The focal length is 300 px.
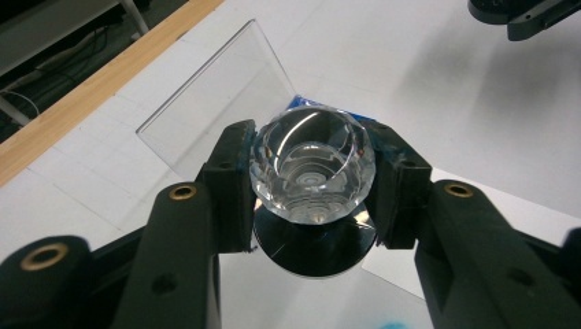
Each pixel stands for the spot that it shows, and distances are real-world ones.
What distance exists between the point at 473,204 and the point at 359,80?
275 mm

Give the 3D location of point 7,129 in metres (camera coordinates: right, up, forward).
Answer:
(-1.285, 0.161, 1.339)

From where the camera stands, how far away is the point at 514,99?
28.3 cm

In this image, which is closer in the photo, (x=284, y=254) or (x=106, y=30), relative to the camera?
(x=284, y=254)

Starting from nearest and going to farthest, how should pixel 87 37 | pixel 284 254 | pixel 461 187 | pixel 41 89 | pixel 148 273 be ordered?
pixel 148 273 < pixel 461 187 < pixel 284 254 < pixel 41 89 < pixel 87 37

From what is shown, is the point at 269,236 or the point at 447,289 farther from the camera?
the point at 269,236

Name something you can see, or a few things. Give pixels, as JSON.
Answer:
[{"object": "stamp", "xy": [311, 165]}]

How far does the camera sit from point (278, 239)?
4.15 inches

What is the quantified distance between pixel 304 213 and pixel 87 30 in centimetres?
204.0

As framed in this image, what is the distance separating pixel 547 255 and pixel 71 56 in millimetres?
2105

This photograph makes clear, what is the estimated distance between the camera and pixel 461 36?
0.34 metres

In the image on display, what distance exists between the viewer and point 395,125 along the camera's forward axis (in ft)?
0.93

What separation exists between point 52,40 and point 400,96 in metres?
1.66

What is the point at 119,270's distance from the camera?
2.64 inches

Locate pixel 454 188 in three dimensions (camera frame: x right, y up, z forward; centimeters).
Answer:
(4.2, -0.6, 7.7)

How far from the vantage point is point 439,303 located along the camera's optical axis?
6.9 centimetres

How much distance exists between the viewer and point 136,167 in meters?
0.29

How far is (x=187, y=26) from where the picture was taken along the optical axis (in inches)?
17.86
